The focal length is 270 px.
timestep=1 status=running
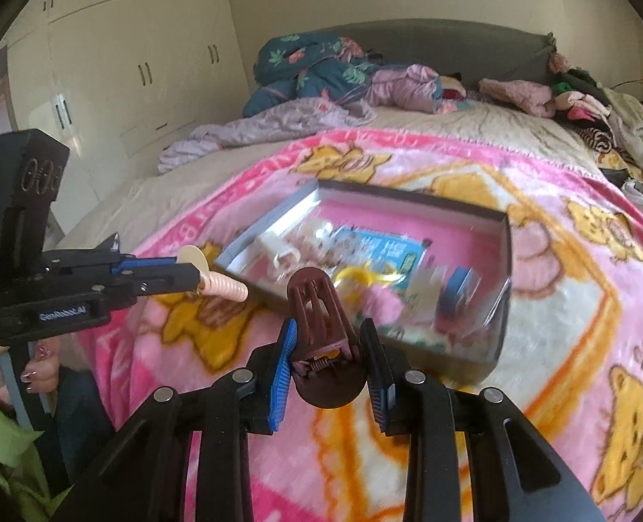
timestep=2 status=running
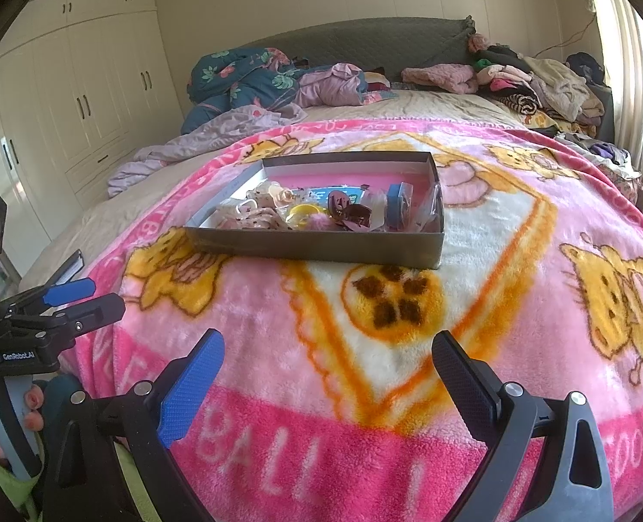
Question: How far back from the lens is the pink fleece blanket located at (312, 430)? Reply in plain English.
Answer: 153 millimeters, roughly.

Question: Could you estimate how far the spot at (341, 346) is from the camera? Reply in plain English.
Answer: Its depth is about 198 millimeters.

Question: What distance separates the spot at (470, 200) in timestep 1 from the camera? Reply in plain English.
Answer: Its depth is about 376 millimeters.

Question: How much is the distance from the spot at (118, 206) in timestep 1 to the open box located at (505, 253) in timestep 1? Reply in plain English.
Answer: My estimate is 1113 millimeters.

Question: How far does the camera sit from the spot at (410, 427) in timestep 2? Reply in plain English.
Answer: Looks like 141 millimeters.

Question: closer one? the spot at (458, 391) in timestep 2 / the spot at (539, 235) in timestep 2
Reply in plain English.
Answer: The spot at (458, 391) in timestep 2, I think.

